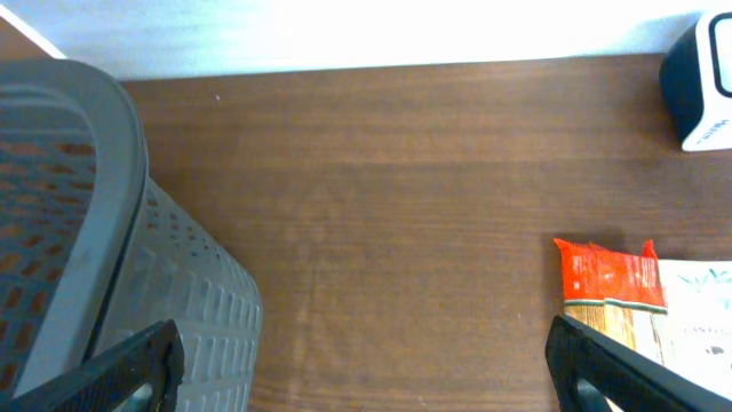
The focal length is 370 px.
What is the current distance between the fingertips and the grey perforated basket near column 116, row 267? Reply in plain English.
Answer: Approximately 4.2 inches.
